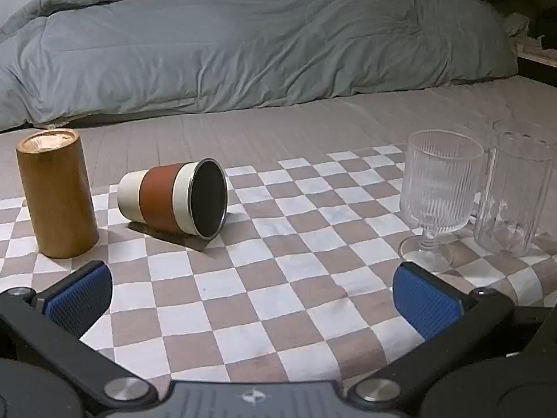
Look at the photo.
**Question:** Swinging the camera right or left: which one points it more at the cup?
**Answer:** left

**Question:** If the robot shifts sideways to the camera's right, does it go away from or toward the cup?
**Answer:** away from

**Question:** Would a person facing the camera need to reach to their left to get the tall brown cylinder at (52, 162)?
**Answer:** no

